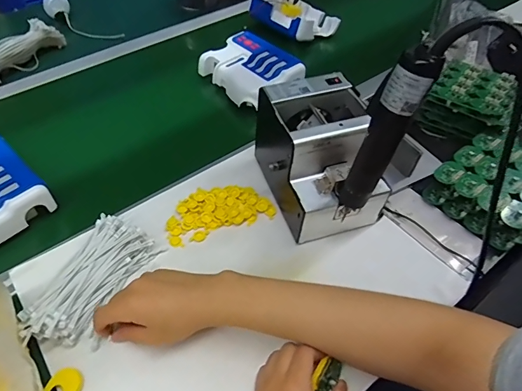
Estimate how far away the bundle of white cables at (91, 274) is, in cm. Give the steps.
Edges: (126, 221), (25, 342)
Real span ≈ 20.2 cm
Span in the image = √((126 − 25)² + (342 − 221)²) = 158 px
Focal length ≈ 390 px
Distance = focal length × real span ÷ span in the image = 390 × 20.2 ÷ 158 = 49.9 cm
